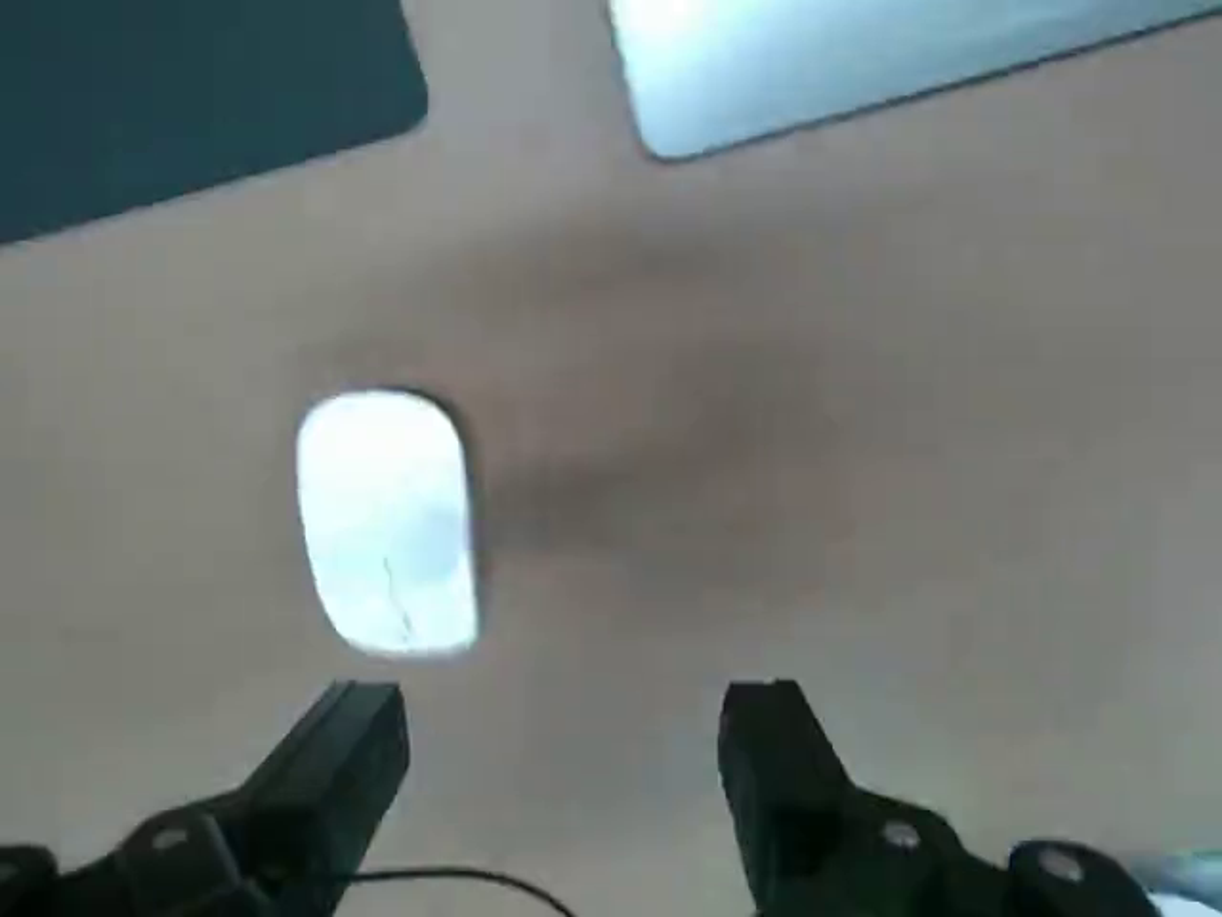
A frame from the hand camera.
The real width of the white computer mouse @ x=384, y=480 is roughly 62 mm.
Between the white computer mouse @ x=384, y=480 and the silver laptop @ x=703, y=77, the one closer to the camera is the silver laptop.
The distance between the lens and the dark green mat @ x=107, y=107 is 217 mm.
